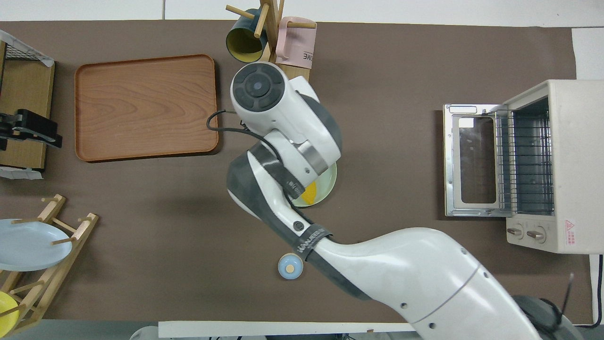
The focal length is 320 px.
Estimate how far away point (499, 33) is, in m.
0.89
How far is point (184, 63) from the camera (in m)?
0.87
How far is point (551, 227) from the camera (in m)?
0.66
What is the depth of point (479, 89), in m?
0.88
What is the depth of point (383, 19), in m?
0.89
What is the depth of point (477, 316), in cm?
32.2
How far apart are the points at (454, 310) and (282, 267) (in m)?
0.52
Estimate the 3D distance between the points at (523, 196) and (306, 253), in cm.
70.2
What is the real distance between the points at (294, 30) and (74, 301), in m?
0.85
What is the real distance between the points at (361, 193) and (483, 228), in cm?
33.1
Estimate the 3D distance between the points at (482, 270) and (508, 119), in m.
0.63
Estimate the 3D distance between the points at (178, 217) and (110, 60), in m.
0.47
